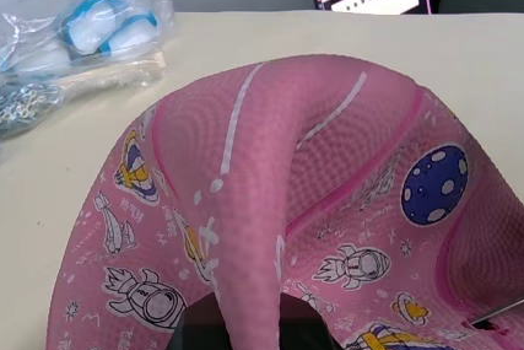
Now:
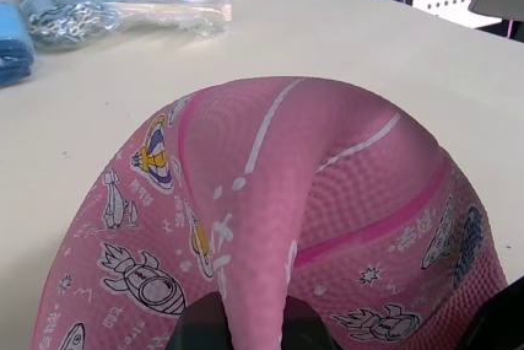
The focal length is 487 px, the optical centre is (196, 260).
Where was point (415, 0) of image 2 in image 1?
[333, 6]
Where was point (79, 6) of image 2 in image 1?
[23, 90]
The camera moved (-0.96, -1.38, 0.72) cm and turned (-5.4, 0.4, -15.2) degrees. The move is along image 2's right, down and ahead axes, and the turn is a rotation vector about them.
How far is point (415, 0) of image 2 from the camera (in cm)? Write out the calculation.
In image 1: (333, 6)
Lens distortion: too large to triangulate
Estimated depth ≈ 85.1 cm
